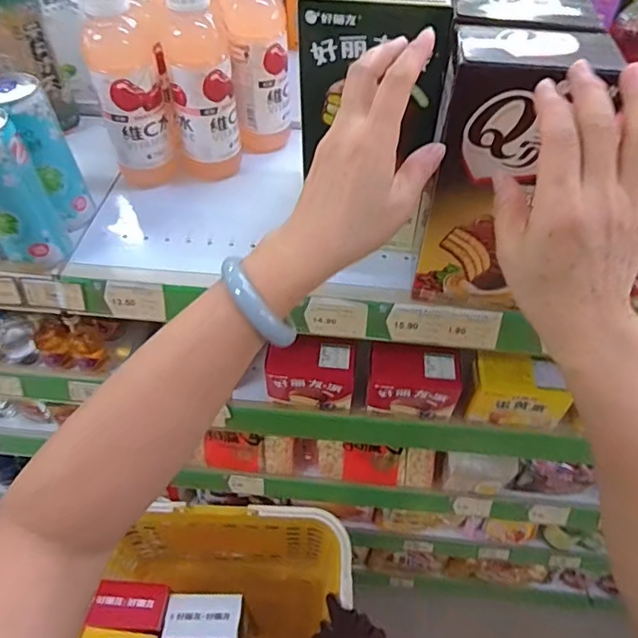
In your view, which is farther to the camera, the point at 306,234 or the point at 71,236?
the point at 71,236

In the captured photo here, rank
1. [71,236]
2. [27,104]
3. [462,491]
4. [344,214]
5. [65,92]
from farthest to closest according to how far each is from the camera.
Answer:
[462,491] → [65,92] → [71,236] → [27,104] → [344,214]

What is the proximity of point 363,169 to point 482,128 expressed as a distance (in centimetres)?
10.3

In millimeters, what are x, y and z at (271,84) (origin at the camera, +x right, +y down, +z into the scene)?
(-54, -267, 573)

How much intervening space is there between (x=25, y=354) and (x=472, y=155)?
0.59 meters

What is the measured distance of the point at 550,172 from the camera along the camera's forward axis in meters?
0.27

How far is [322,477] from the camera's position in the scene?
2.794 feet

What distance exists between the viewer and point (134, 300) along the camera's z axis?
50.6 centimetres

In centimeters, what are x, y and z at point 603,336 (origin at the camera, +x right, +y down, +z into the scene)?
(15.8, 0.9, 28.5)

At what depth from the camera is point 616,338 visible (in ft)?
0.94

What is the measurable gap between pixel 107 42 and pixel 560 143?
0.43m

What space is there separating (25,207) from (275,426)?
16.23 inches

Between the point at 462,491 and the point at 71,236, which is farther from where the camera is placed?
the point at 462,491

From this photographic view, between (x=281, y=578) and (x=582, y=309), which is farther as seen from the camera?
(x=281, y=578)

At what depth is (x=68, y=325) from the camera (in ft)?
2.04

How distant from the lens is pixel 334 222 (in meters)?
0.30

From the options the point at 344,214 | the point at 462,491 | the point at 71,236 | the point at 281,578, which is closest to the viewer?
the point at 344,214

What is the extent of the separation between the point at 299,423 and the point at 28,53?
0.56 meters

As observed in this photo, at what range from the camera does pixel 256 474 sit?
0.87m

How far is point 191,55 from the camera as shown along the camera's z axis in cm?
50.3

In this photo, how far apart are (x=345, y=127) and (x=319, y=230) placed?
0.07 metres

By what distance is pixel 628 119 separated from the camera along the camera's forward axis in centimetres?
27.0

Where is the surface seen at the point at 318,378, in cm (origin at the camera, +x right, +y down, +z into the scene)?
(0.0, 6.9, 62.3)
